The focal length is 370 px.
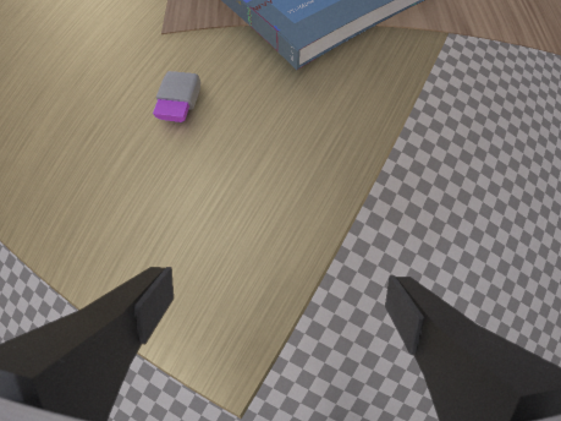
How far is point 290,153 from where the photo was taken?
235mm

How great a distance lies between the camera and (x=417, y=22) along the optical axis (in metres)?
0.263

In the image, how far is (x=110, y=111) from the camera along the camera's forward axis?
24.6 centimetres

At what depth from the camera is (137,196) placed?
22.9cm

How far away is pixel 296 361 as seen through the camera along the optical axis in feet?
2.562

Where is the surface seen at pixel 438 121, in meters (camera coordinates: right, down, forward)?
(0.426, -0.247, 0.930)

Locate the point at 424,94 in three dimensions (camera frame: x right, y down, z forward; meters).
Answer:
(0.399, -0.328, 0.951)

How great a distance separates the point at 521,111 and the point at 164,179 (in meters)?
1.116

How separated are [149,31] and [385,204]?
71.6cm

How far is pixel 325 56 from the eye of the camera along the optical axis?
0.835ft

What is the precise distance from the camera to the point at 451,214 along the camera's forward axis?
864 millimetres

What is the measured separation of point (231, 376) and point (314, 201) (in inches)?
4.59

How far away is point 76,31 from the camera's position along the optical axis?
0.269 m

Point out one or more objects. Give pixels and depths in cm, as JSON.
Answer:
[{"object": "plug", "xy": [176, 96], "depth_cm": 23.1}]

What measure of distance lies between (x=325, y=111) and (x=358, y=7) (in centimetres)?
8.5
